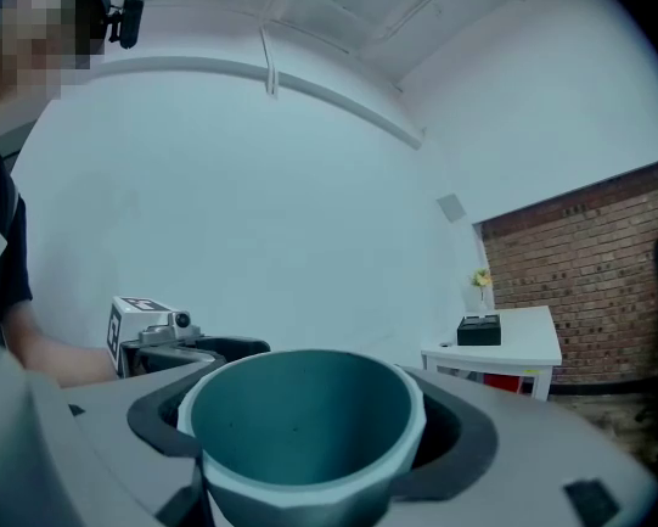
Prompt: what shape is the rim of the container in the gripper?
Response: the rim is round.

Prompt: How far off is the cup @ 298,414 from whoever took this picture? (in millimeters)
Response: Around 84 mm.

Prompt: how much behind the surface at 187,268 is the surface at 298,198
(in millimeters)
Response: By about 220 mm.

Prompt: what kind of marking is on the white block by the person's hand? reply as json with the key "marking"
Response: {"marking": "black and white square code-like pattern"}

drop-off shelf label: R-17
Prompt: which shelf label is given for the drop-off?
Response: R-17

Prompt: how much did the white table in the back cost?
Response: can't tell from the photo

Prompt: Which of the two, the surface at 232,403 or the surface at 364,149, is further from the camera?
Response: My answer is the surface at 364,149.

